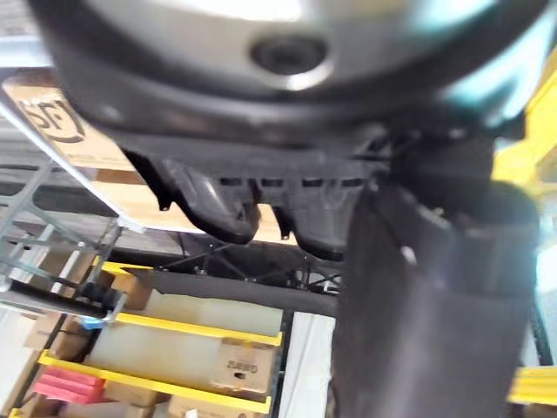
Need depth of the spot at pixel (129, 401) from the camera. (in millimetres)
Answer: In camera coordinates, the spot at pixel (129, 401) has a depth of 1284 mm.
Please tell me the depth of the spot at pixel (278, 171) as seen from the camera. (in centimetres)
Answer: The camera is separated from the spot at pixel (278, 171) by 6.3 cm.
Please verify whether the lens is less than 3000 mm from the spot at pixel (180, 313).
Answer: Yes.
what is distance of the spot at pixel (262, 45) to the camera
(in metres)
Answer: The spot at pixel (262, 45) appears at a camera distance of 0.046 m.
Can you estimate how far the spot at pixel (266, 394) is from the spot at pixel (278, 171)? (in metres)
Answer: The distance separating the spot at pixel (278, 171) and the spot at pixel (266, 394) is roughly 1.440 m.
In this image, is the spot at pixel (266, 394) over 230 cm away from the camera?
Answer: No.
